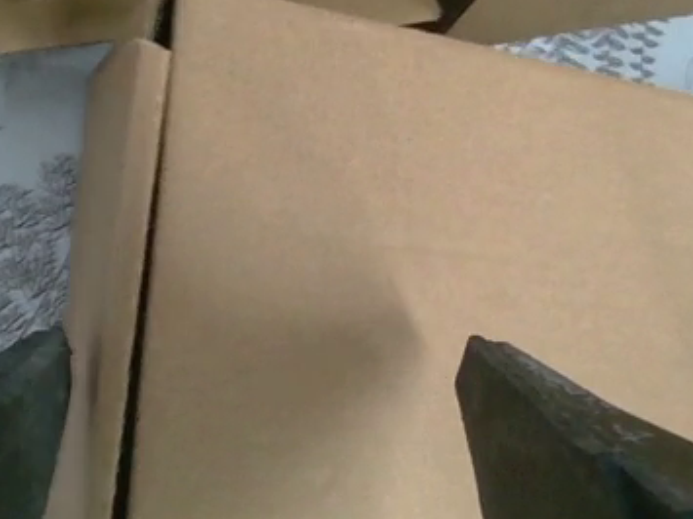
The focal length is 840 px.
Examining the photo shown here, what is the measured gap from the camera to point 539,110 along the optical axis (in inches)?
7.26

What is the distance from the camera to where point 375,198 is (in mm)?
163

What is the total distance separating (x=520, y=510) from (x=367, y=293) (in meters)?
0.056

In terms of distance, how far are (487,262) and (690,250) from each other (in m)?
0.057

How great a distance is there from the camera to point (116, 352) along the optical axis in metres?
0.139

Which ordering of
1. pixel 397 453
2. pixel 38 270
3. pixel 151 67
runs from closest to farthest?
pixel 151 67 → pixel 397 453 → pixel 38 270

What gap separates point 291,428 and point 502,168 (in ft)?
0.230

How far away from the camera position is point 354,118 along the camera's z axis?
161mm

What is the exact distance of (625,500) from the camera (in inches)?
3.34

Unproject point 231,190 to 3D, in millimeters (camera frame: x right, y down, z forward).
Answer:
(-21, -12, 148)

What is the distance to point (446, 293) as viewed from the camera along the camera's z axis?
6.71 inches

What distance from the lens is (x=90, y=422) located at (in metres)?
0.141

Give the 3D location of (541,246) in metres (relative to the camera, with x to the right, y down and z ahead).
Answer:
(0.041, -0.003, 0.182)

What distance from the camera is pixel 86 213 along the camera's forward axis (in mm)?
172

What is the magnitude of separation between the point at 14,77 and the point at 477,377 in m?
0.121

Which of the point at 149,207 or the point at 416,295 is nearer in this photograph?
the point at 149,207

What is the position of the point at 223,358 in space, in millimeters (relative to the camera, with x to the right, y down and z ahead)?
(-22, 17, 148)

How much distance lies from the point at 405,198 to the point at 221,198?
0.126 feet

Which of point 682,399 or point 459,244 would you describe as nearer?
point 459,244

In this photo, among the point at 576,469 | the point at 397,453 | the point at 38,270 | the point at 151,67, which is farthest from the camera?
the point at 38,270

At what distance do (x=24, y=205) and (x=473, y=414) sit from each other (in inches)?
4.36

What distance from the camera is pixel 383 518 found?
0.163 m

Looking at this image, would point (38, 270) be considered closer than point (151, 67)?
No
